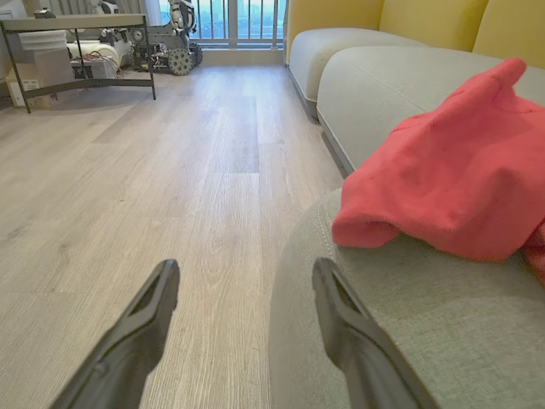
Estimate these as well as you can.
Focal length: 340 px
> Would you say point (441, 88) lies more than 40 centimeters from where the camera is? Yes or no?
Yes
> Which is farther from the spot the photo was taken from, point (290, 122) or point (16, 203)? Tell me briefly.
Comparing point (16, 203) and point (290, 122), the more distant object is point (290, 122).
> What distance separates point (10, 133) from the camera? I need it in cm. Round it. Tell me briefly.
The distance from the camera to point (10, 133) is 155 centimeters.
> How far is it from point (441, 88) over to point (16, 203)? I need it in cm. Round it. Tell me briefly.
A straight line from point (441, 88) to point (16, 203) would be 119 centimeters long.
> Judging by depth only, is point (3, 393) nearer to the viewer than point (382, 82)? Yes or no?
Yes
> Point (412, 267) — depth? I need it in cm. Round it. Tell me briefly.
In camera coordinates, point (412, 267) has a depth of 24 centimeters.
